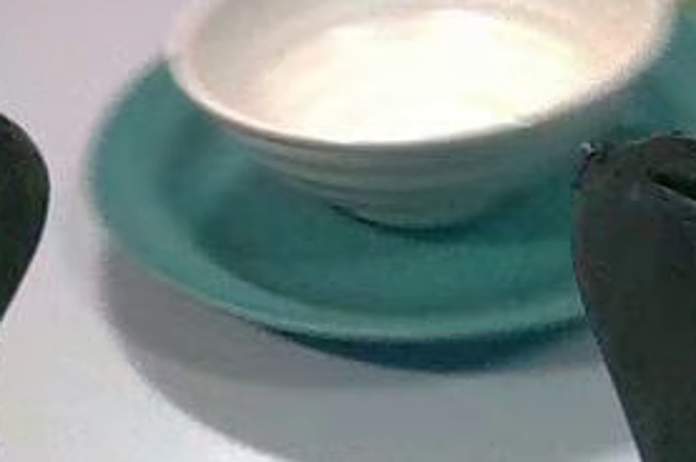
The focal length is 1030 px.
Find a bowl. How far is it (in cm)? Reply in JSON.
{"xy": [413, 69], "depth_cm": 37.7}
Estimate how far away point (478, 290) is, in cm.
29.9
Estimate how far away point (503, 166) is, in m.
0.277
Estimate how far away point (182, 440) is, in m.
0.283
